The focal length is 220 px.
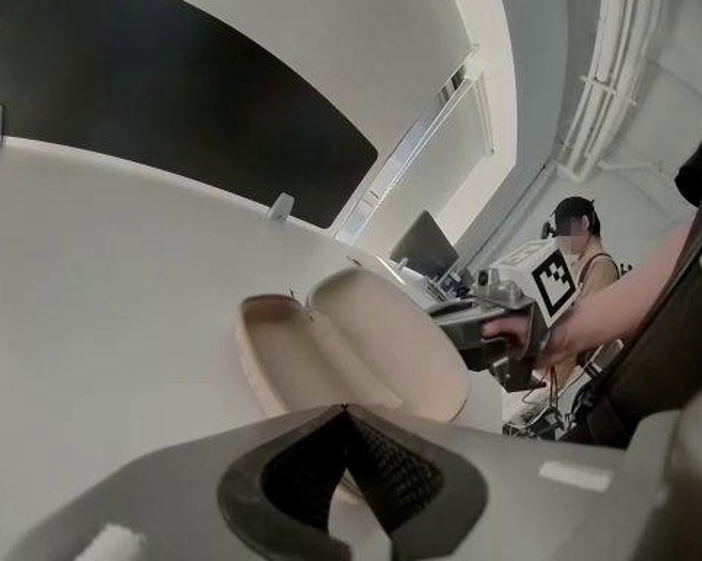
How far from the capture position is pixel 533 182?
199.4 centimetres

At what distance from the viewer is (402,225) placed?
3.971 feet

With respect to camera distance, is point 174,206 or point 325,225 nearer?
point 174,206

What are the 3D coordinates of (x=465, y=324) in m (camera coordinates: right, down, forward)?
(0.109, 0.040, 0.193)

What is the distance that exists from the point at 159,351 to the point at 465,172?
1.661 m

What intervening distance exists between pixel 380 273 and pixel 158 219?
1.765 ft

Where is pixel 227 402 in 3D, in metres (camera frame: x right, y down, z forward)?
(-0.071, 0.069, 0.105)

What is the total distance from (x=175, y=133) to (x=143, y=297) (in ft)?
0.930

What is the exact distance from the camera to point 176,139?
0.247 metres

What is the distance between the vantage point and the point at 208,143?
28.3cm

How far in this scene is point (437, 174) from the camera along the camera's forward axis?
111.6 cm

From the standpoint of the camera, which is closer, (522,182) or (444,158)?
(444,158)

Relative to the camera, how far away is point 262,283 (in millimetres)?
228

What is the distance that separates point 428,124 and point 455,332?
0.997 meters

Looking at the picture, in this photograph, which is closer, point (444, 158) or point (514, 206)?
point (444, 158)

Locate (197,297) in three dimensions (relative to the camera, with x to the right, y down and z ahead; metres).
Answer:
(-0.121, 0.012, 0.153)

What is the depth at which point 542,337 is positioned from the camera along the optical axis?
0.178 meters

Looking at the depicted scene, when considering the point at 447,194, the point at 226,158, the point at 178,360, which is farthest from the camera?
the point at 447,194

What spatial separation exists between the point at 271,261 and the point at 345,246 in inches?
13.89

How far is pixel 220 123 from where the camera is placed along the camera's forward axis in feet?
0.896

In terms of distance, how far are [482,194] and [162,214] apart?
166.9 centimetres

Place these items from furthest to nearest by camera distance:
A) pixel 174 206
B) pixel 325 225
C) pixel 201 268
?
pixel 325 225
pixel 174 206
pixel 201 268

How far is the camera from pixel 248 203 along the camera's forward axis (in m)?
0.395
